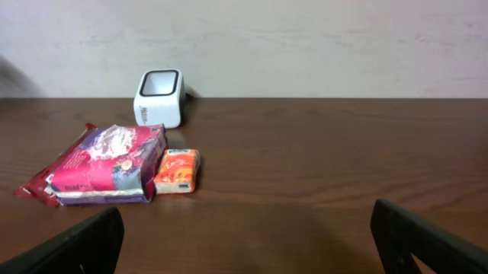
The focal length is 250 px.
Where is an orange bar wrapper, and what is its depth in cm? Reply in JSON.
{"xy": [180, 163], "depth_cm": 34.4}
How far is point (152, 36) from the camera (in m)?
0.551
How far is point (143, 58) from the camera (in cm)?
58.2
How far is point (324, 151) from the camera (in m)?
0.411
